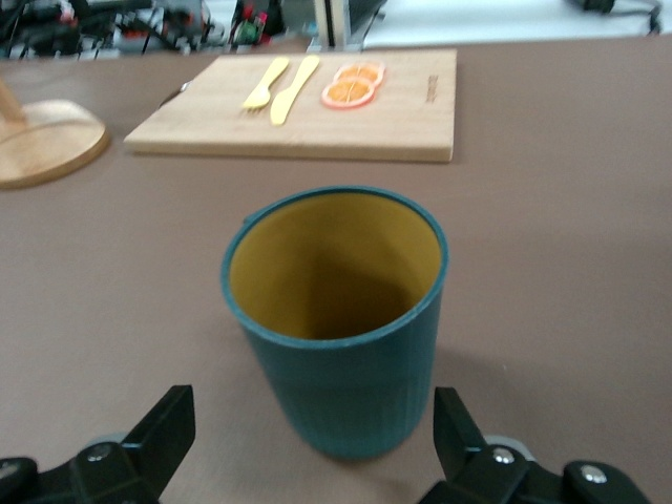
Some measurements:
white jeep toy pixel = Can't see any white jeep toy
cup position in the image = (341,347)
far object the spot at pixel (567,363) vs the spot at pixel (303,63) = The spot at pixel (303,63)
